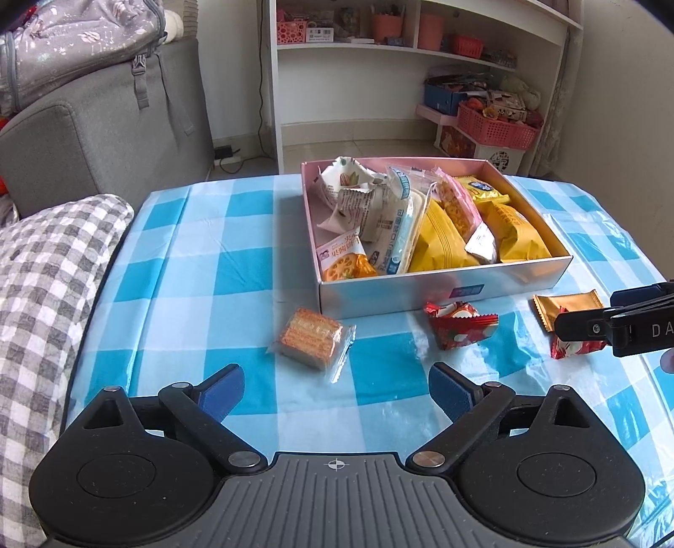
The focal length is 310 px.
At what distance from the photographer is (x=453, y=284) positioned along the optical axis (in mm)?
246

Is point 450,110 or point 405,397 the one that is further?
point 450,110

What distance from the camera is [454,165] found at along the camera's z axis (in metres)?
0.375

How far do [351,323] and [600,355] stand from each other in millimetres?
253

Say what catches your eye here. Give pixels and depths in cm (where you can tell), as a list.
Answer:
- blue-and-white checked tablecloth (202, 270): 28.8 cm
- clear-wrapped cracker pack (311, 342)
- red candy packet (457, 325): 21.1 cm

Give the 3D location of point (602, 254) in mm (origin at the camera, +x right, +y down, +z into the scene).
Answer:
(380, -54, 331)

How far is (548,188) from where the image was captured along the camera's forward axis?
1.458 feet

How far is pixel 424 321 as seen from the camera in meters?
0.260

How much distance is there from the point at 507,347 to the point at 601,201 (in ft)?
3.457

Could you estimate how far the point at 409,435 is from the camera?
0.648 ft

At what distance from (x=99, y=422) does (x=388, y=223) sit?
0.817 ft

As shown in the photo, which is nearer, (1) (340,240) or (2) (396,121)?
(1) (340,240)

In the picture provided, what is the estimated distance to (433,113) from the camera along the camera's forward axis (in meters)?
1.089

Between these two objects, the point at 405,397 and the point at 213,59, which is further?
the point at 213,59

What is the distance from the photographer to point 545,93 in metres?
0.806

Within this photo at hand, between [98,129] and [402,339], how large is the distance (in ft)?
1.504

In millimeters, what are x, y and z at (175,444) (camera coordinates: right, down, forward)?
(-38, 36, 60)

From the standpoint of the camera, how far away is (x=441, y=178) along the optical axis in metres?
0.312
